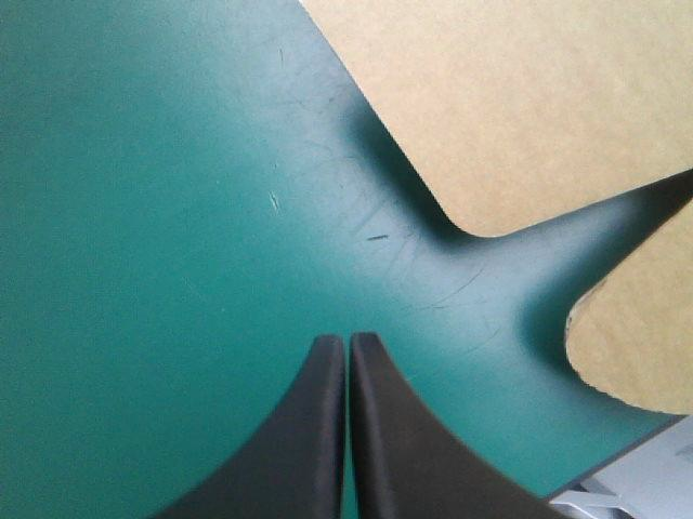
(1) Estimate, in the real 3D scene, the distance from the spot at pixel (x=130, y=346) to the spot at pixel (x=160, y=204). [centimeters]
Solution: 6.8
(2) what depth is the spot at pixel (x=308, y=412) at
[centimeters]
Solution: 8.4
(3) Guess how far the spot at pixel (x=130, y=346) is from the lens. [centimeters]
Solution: 25.2
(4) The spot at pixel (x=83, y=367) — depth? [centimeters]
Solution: 25.3
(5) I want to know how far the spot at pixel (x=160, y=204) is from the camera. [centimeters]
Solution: 25.9
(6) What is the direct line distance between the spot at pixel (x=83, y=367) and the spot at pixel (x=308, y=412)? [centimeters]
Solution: 20.8
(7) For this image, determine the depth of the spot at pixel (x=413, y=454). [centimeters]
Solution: 7.2
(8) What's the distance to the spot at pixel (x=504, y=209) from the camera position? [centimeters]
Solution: 20.3
